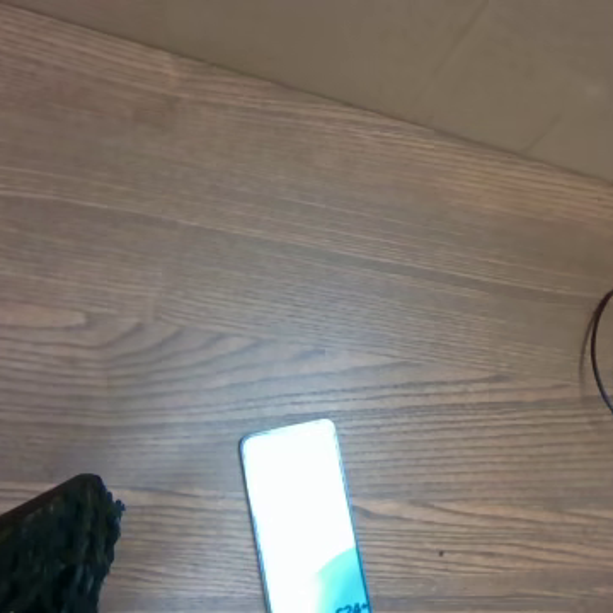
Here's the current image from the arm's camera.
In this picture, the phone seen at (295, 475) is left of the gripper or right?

left

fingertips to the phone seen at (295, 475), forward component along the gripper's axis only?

0.257 m

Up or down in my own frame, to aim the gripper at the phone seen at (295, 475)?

down

